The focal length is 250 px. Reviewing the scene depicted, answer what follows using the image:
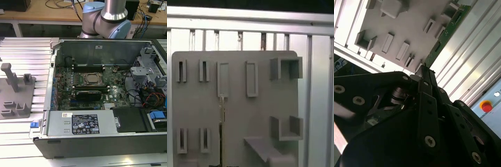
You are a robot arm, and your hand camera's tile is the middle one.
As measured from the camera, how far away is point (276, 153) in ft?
1.010

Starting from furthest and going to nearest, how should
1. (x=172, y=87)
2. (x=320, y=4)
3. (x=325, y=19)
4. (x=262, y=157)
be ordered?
(x=320, y=4)
(x=325, y=19)
(x=172, y=87)
(x=262, y=157)

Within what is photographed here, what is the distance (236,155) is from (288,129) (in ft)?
0.315

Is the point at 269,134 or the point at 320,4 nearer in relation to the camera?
the point at 269,134

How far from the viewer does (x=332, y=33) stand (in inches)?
17.74

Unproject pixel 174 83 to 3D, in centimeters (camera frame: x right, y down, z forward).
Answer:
(-12.2, 0.0, 38.5)

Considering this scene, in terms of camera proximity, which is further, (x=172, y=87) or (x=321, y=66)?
(x=321, y=66)

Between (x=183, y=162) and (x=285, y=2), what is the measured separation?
1115 mm

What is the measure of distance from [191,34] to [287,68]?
0.170m

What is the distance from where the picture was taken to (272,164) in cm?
27.7

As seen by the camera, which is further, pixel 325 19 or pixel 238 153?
pixel 325 19

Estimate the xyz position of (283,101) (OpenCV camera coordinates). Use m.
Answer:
(0.053, 0.029, 0.424)

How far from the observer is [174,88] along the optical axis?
15.16 inches

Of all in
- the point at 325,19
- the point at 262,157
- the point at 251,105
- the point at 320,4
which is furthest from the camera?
the point at 320,4

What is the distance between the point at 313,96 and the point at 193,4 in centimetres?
95.2

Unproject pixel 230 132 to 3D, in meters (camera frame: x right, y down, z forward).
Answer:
(-0.033, 0.080, 0.405)

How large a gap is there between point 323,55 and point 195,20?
22.6 cm

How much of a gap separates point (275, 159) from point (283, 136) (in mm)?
129

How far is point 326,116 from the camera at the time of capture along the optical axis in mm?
449

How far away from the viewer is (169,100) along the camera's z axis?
0.390m

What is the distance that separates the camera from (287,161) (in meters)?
0.281

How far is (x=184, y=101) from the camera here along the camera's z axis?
1.275ft

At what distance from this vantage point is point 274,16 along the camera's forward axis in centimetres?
42.8
